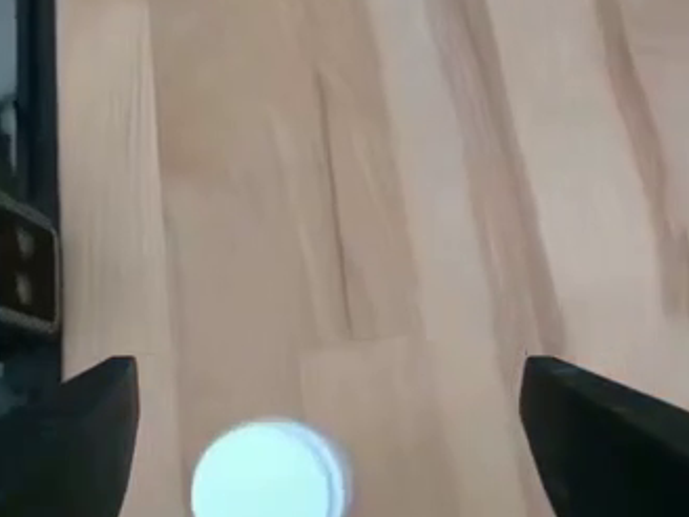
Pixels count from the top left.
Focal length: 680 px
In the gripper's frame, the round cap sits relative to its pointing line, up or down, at 5 centimetres down.
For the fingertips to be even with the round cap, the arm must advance 4 centimetres.
